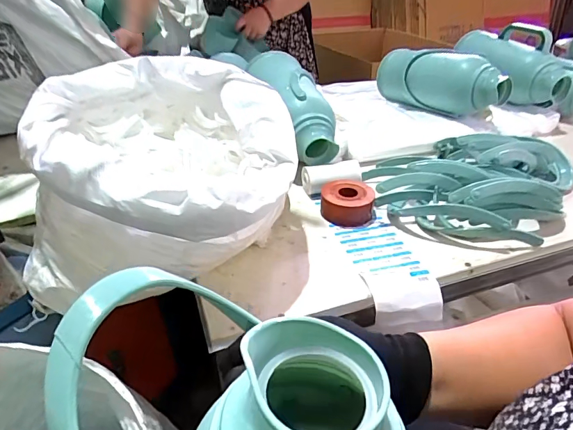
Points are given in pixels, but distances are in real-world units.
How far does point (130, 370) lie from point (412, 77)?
968 mm

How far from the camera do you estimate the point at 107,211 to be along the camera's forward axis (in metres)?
0.466

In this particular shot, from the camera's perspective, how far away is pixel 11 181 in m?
0.839

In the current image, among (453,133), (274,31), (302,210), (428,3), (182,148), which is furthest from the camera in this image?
(428,3)

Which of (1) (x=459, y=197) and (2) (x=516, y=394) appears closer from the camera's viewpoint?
(2) (x=516, y=394)

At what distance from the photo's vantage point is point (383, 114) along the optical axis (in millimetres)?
1070

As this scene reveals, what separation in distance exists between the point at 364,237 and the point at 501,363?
1.276 feet

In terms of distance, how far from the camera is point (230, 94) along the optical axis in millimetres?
669

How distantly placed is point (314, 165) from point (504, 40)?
69.1 centimetres

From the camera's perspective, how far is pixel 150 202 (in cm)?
44.3

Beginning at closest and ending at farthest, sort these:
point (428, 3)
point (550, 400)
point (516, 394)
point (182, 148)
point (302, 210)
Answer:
1. point (550, 400)
2. point (516, 394)
3. point (182, 148)
4. point (302, 210)
5. point (428, 3)

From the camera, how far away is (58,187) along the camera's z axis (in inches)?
18.62

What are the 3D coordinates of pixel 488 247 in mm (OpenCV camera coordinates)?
(351, 56, 694)

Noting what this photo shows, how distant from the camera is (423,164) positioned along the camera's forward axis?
73.7cm

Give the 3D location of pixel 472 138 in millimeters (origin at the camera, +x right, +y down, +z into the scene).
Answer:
(382, -156, 819)

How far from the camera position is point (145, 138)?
25.82 inches

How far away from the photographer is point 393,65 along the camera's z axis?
107.7 centimetres

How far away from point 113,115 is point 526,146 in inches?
30.83

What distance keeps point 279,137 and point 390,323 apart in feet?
1.051

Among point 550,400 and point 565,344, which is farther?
point 565,344

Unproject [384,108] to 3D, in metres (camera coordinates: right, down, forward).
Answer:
(0.270, -0.295, 1.104)

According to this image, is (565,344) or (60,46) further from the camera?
(60,46)

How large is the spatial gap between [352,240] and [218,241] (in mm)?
280
